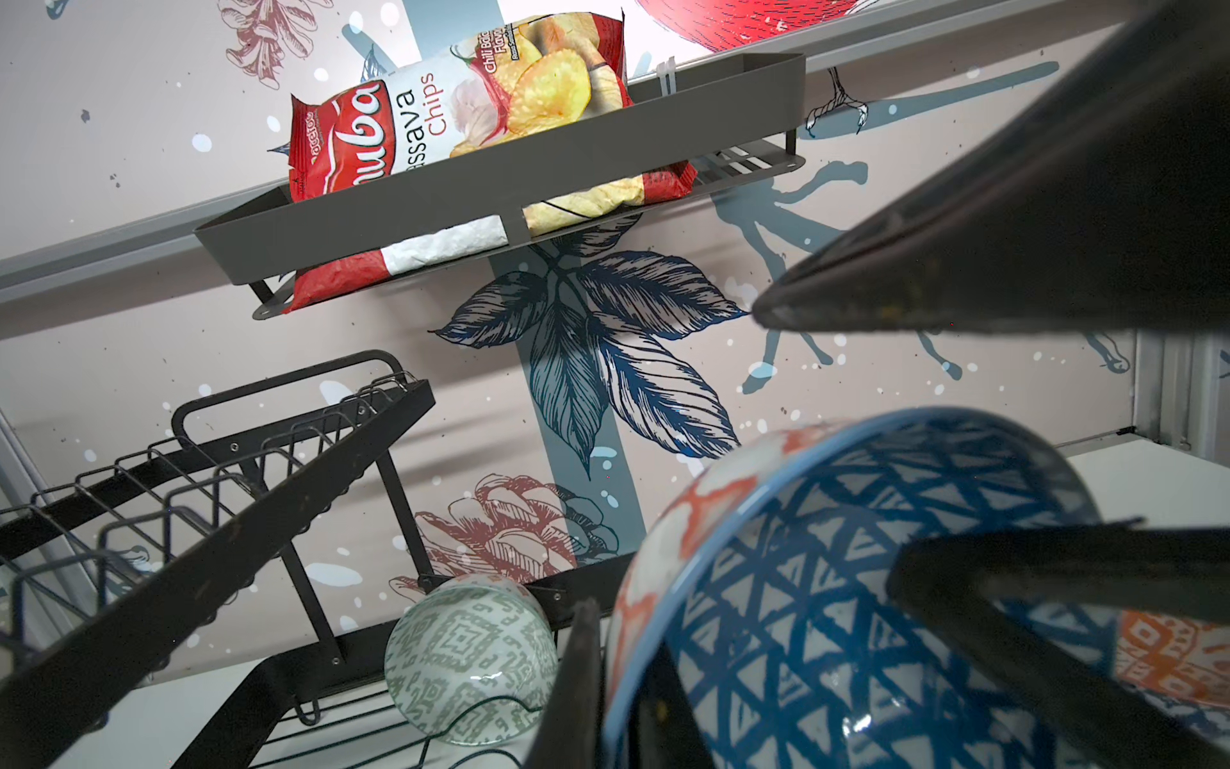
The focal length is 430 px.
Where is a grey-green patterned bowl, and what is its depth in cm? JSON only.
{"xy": [471, 647], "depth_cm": 34.6}
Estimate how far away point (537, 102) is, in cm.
30.1
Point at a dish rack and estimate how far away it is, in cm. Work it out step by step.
Position in the image: (737, 100)
Edge pixels: (223, 270), (802, 99)
Apparent size = sqrt((802 - 223)^2 + (270 - 99)^2) = 604 px
Real size ≈ 37.9 cm
Depth = focal length * real size / apparent size = 430 * 37.9 / 604 = 27.0 cm
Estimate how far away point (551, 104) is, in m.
0.299
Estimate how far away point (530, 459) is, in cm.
48.9
